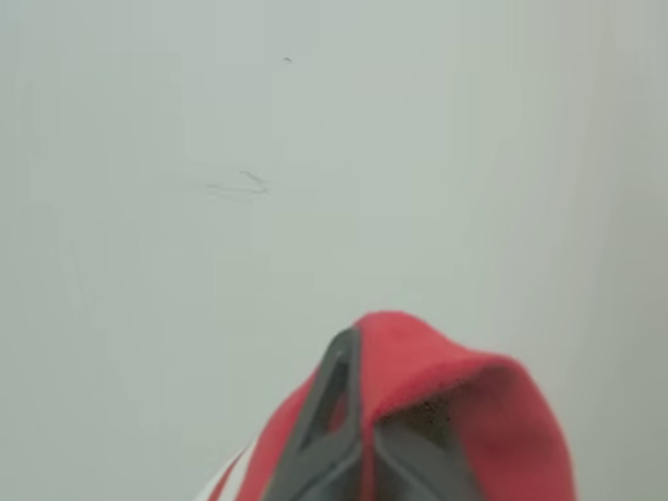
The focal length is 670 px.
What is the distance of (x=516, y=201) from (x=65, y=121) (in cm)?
45.4

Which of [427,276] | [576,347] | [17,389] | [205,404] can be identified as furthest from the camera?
[576,347]

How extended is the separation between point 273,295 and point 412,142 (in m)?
0.203

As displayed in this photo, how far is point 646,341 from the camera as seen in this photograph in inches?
34.32

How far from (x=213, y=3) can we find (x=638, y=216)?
23.85 inches

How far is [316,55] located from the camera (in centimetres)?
57.1

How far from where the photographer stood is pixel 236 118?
52.9 cm

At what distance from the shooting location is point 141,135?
0.486m

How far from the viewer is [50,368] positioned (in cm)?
45.4

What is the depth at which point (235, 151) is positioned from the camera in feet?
1.729

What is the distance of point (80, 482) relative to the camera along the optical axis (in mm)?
461

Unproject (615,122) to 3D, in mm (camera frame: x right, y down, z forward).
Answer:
(345, -155, 824)

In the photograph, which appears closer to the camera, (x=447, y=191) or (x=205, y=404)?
(x=205, y=404)

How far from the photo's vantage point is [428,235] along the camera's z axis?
2.106 feet

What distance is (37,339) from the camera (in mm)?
450

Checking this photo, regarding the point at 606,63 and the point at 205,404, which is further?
the point at 606,63

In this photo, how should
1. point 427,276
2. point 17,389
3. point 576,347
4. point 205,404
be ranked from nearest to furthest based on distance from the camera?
point 17,389 → point 205,404 → point 427,276 → point 576,347

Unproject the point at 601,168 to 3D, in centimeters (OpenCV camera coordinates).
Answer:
(32.4, -9.9, 80.9)

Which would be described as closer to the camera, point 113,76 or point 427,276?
point 113,76

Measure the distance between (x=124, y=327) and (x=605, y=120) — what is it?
24.30 inches

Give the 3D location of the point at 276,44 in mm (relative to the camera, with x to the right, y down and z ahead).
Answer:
(-44, -160, 549)

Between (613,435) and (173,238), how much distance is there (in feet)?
2.031

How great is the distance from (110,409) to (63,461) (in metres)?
0.047
